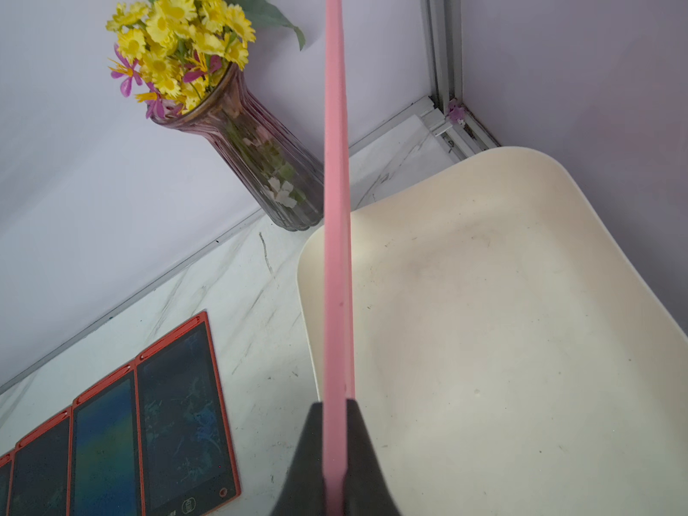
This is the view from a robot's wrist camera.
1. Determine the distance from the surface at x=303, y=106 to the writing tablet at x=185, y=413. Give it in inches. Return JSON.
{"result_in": 16.1}
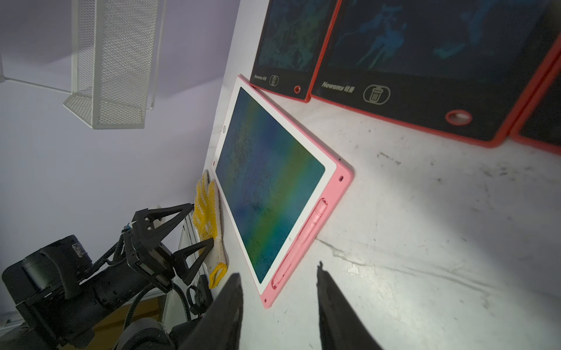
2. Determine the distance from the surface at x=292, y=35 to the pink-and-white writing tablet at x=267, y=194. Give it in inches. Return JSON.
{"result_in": 7.2}
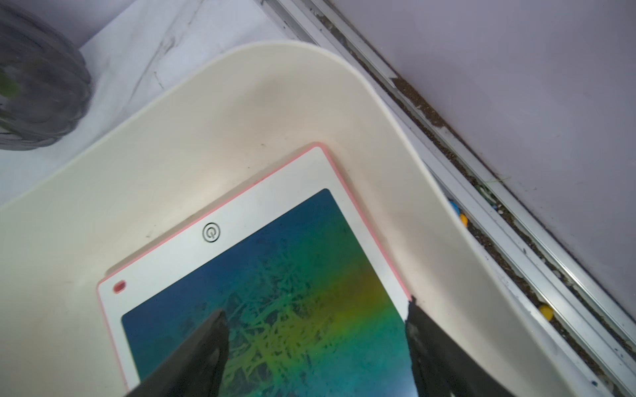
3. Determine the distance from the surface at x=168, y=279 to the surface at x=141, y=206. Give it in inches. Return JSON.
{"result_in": 2.0}
